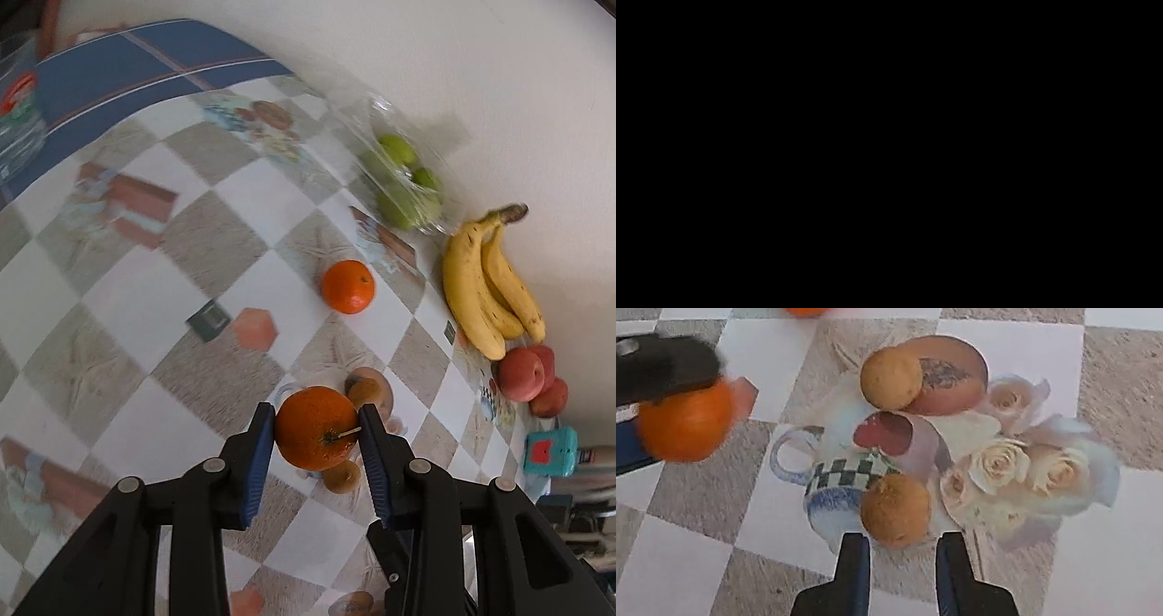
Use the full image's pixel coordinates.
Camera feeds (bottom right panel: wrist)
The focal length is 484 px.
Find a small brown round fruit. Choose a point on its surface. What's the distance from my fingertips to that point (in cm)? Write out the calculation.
Where the fingertips would meet: at (900, 556), depth ≈ 12.9 cm
Small brown round fruit: at (896, 508), depth ≈ 16.9 cm
Forward = object depth − fingertip depth = 16.9 − 12.9 = 4.0 cm
Right of the fingertips ≈ -0.1 cm
Down from the fingertips ≈ -0.7 cm
Total distance = √(forward² + right² + down²) = √(4.0² + (-0.1)² + (-0.7)²) = 4.1 cm
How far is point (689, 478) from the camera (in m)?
0.228
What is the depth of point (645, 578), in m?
0.209
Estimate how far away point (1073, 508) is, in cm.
16.3
